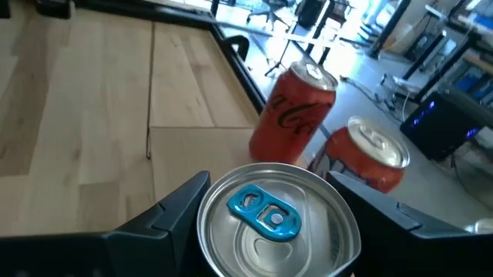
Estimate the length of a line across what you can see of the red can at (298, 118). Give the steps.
Real size ≈ 5.9 cm
Edge pixels: (267, 103), (318, 127)
Apparent size = √((318 - 267)² + (127 - 103)²) = 56 px
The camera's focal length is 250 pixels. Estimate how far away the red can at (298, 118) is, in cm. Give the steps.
Distance from the camera = focal length · real size / apparent size = 250 · 5.9 / 56 = 26.3 cm
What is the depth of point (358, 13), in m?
4.119
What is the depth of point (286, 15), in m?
3.549
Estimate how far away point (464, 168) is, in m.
2.455
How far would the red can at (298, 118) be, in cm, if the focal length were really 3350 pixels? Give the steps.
Distance from the camera = focal length · real size / apparent size = 3350 · 5.9 / 56 = 352.9 cm
